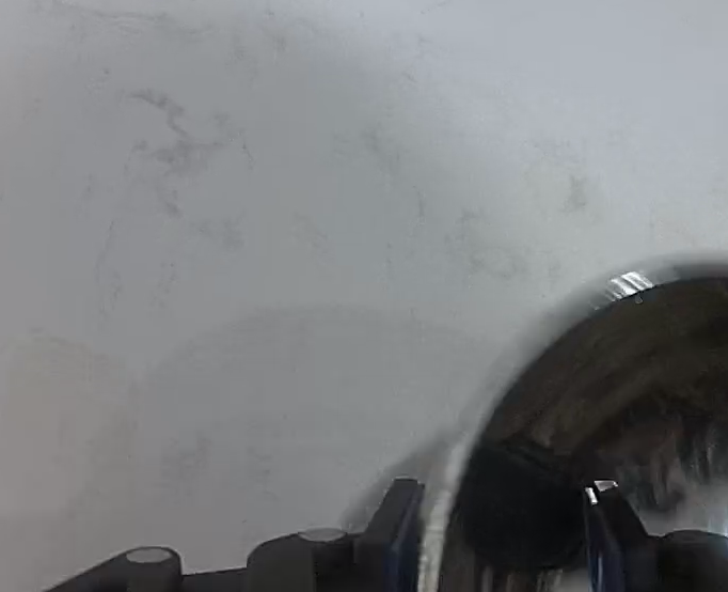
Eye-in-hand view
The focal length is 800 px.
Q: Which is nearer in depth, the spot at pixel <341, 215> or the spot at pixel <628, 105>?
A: the spot at pixel <341, 215>
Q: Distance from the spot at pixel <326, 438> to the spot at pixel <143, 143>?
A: roughly 3.6in
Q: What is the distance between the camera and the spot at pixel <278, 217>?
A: roughly 7.8in
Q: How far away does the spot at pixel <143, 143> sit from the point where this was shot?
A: roughly 8.0in
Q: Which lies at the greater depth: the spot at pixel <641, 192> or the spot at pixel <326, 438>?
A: the spot at pixel <641, 192>
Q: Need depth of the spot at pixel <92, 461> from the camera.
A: roughly 6.5in
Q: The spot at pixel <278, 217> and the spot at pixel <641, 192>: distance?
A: roughly 4.2in
